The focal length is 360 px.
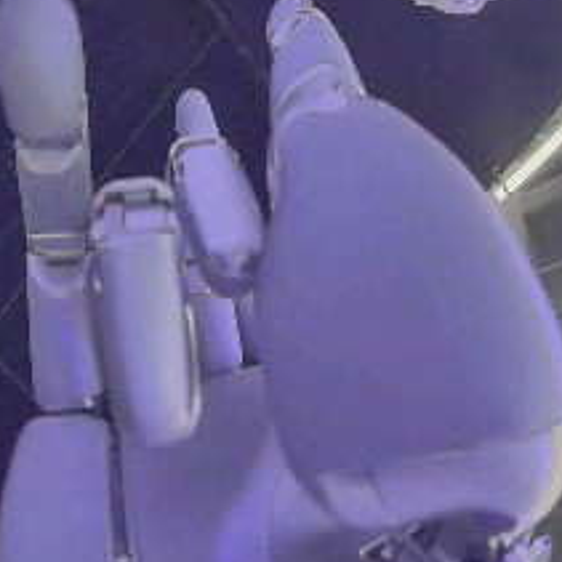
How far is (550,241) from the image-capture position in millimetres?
2437

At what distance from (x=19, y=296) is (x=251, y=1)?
82.6 centimetres

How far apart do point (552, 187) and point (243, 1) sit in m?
2.844

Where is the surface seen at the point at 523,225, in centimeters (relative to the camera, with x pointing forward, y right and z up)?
(253.4, 198.1, 25.8)

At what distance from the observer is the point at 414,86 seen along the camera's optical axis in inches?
37.13

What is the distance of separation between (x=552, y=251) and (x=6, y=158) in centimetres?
329.4

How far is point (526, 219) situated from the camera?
8.465ft

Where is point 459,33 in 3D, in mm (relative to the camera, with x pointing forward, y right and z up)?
(853, 532, 558)

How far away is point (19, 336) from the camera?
615 millimetres

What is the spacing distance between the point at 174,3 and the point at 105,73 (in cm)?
26.1

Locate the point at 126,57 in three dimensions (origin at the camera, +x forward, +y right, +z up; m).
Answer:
(0.718, -0.371, 0.395)

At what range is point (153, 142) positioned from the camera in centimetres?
76.4

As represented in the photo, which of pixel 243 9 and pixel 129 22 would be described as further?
pixel 243 9

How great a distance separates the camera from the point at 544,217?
97.52 inches

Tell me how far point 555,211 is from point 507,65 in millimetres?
2163

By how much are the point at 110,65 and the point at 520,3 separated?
1170 millimetres

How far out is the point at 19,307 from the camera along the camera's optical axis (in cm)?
62.1

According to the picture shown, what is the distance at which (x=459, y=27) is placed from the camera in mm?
841

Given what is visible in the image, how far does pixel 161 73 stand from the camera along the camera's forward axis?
0.775 meters
